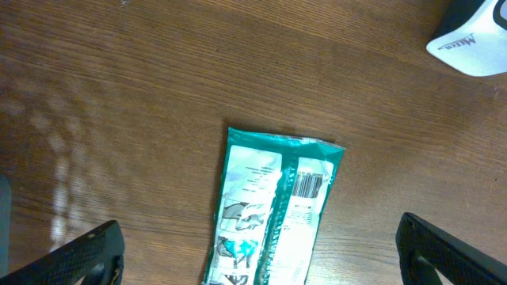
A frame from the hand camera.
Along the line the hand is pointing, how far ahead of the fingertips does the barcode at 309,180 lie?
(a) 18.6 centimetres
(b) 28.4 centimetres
a
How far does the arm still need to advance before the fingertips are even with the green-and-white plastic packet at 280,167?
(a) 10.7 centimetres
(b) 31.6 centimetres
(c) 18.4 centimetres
c
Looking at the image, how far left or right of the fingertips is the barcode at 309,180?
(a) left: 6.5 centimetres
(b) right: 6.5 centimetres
b
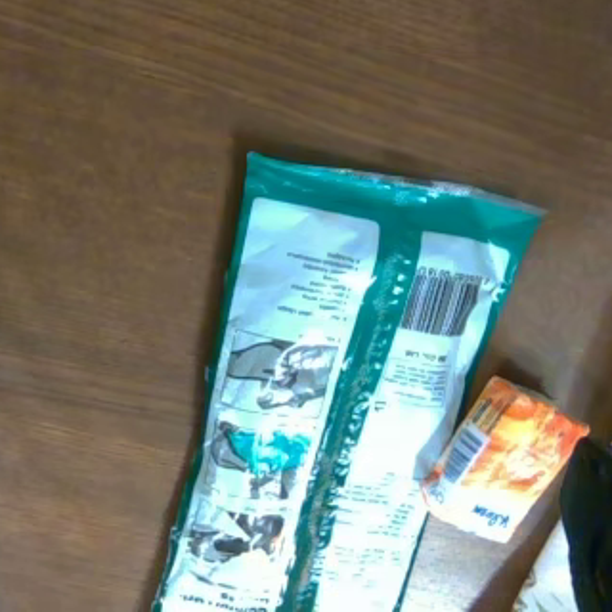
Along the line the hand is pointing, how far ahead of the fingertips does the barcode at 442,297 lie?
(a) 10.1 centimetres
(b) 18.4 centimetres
b
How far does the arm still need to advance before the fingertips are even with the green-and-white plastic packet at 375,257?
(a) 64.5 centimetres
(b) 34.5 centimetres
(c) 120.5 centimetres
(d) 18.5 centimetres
d
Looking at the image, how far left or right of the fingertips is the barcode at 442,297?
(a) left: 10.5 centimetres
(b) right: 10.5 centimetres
b
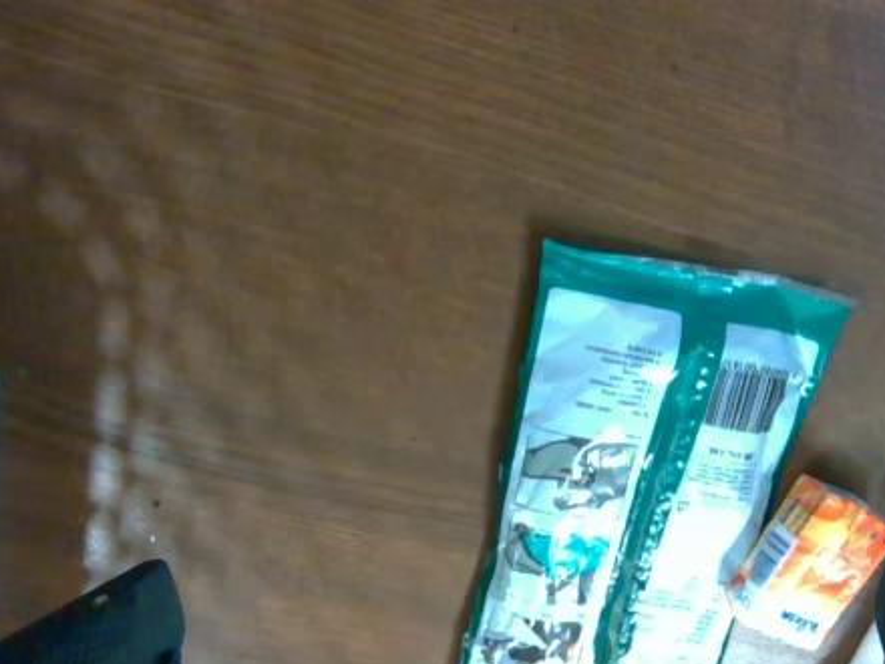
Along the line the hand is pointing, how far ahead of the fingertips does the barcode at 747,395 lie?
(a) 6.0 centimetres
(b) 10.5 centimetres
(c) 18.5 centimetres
c
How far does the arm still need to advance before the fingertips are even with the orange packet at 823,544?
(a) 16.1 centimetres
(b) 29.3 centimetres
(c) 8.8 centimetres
a
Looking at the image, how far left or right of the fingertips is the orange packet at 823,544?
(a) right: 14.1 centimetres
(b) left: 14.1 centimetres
a
